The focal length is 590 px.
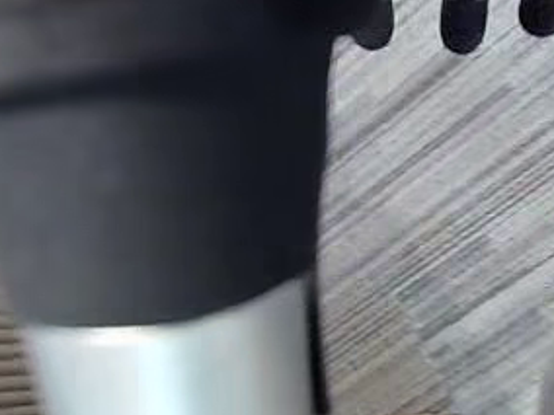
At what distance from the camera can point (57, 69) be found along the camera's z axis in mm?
49

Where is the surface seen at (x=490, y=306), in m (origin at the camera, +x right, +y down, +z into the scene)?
(0.212, 0.099, 0.567)

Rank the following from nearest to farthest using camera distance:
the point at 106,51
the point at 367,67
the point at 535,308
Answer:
the point at 106,51 → the point at 535,308 → the point at 367,67

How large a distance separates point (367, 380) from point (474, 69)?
360 millimetres

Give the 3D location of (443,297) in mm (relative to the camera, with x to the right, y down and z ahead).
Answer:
(172, 93, 596)

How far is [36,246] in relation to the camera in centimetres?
5.7

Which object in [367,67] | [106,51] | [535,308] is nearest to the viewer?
[106,51]

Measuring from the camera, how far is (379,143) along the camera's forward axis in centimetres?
67.8

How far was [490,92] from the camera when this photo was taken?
0.608 meters

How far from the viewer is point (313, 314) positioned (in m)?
0.072

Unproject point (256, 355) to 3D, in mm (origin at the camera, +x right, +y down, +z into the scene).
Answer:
(-2, 16, 65)

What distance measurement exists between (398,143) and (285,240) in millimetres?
619

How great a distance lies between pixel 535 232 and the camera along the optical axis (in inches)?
21.86

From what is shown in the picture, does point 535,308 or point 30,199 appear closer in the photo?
point 30,199

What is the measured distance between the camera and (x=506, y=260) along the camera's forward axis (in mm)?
567

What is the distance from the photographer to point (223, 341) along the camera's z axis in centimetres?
6.3

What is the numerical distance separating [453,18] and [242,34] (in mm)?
139

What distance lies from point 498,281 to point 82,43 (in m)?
0.577

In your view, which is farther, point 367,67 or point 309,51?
point 367,67

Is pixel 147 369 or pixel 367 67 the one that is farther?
pixel 367 67

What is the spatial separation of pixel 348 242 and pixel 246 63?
24.77 inches

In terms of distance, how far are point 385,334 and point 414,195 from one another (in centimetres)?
15.3

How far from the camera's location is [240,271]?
6.2 cm
